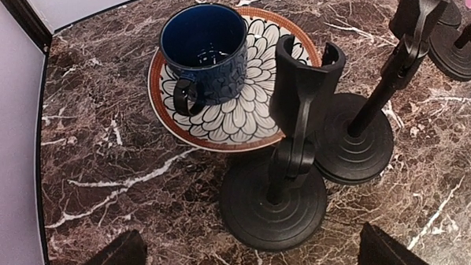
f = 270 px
Versus the stand at (354, 142), is the blue cup further right or further left in the image?
left
Given that the patterned plate at (239, 125) won't move, must the stand at (354, 142) go left or right to reach it?
left
In the image, which vertical direction moves the gripper away from the blue cup?
down
